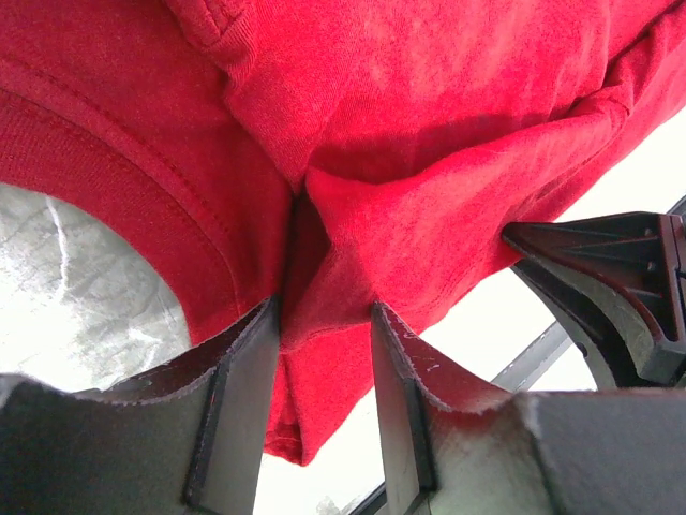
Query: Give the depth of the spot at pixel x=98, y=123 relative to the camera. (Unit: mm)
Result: approximately 98 mm
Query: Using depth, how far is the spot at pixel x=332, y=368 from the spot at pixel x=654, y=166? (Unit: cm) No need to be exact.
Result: approximately 40 cm
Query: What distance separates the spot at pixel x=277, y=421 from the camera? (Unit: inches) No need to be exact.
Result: approximately 8 in
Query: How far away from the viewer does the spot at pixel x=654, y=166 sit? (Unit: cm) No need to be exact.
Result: approximately 40 cm
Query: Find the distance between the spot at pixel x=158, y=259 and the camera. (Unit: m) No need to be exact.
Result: approximately 0.13 m
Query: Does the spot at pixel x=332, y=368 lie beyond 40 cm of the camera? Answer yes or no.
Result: no
